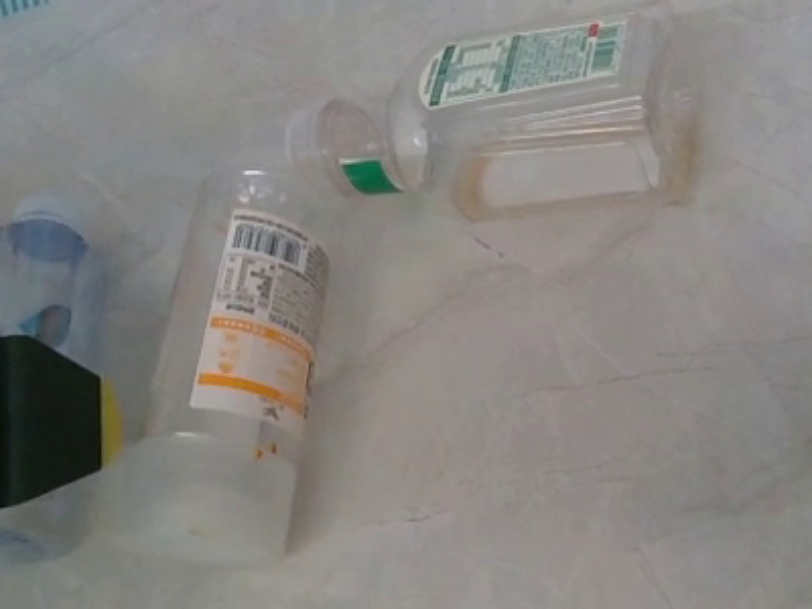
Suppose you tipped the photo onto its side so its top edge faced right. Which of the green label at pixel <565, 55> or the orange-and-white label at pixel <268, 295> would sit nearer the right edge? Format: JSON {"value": "the green label"}
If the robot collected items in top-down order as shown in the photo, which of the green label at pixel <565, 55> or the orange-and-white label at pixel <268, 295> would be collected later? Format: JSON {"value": "the orange-and-white label"}
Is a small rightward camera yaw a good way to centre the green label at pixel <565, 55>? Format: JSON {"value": "yes"}
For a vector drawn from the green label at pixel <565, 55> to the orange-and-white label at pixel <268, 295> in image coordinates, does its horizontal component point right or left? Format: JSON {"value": "left"}
